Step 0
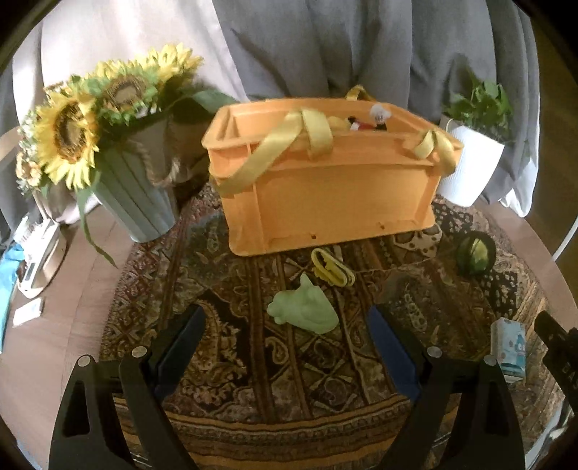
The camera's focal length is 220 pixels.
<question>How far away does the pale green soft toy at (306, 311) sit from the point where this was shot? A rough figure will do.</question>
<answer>173 mm</answer>
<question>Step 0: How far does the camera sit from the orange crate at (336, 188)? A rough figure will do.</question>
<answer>221 mm</answer>
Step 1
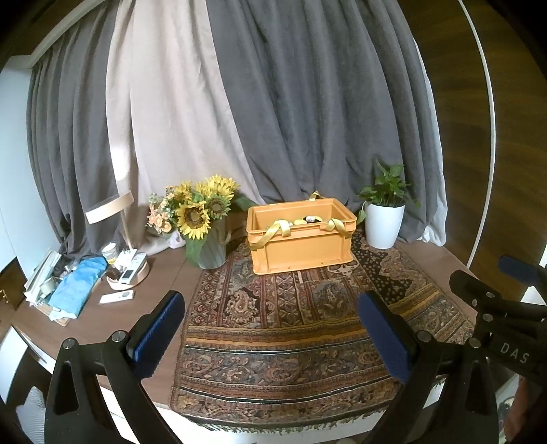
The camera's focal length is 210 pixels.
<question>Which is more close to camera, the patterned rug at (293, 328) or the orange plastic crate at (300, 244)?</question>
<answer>the patterned rug</answer>
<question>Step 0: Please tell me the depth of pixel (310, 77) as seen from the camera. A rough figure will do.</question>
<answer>294 mm</answer>
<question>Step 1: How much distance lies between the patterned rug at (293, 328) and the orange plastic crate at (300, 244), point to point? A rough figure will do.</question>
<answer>227 mm</answer>
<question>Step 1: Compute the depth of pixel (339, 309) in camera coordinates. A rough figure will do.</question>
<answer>446 mm</answer>
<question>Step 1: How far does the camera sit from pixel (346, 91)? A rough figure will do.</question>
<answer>566 mm</answer>
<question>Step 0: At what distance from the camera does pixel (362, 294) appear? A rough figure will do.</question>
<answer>224 mm</answer>
